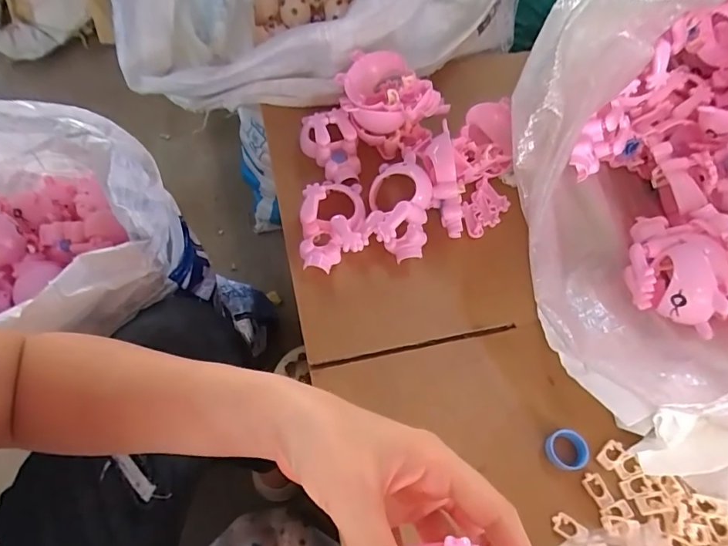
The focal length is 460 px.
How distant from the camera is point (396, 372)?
0.367 meters

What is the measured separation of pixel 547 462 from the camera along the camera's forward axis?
1.101ft

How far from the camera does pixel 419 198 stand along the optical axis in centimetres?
41.2

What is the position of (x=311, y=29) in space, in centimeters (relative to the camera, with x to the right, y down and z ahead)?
(-5.3, -24.4, 45.4)

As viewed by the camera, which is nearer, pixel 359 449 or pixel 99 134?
pixel 359 449

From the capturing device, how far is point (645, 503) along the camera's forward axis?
32.5 cm

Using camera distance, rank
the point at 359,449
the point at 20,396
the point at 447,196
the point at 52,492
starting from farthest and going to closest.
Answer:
the point at 447,196, the point at 52,492, the point at 20,396, the point at 359,449

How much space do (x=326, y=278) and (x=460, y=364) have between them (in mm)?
133

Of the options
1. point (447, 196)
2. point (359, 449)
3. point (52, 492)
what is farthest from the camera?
point (447, 196)

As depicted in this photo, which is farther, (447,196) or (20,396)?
(447,196)

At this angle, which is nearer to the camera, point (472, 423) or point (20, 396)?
point (20, 396)

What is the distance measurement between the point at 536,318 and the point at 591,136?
0.169 m

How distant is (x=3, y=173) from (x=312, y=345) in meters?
0.457

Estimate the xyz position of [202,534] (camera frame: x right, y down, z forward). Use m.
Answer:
(-0.239, 0.386, 0.663)

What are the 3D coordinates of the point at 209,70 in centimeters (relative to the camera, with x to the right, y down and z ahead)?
(-16.9, -22.1, 49.1)

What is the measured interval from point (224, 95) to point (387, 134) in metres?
0.210

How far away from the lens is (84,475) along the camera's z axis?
12.46 inches

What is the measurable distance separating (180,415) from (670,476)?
1.100ft

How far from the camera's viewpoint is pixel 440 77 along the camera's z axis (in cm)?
54.1

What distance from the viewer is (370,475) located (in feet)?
0.682

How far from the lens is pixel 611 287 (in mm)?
379

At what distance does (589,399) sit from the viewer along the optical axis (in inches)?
14.00

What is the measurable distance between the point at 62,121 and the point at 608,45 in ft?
1.603
